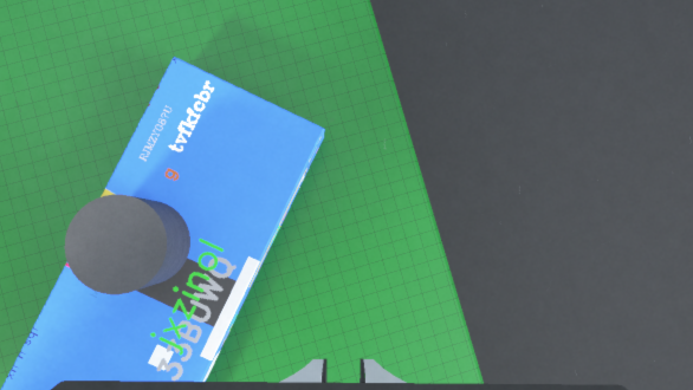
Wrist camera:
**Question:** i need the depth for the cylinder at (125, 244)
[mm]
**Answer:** About 253 millimeters.

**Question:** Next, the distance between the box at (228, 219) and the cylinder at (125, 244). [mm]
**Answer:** Looks like 62 millimeters.

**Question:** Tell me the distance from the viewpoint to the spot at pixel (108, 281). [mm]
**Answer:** It's about 251 millimeters away.

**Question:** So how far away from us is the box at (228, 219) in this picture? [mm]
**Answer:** Looks like 302 millimeters.

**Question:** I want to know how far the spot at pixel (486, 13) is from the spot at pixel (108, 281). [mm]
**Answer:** 939 millimeters

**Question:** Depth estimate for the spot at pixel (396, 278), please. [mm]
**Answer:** It's about 333 millimeters away.

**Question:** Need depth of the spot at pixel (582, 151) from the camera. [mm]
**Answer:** 1013 millimeters.

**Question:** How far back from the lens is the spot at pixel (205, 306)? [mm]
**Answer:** Somewhere near 298 millimeters.

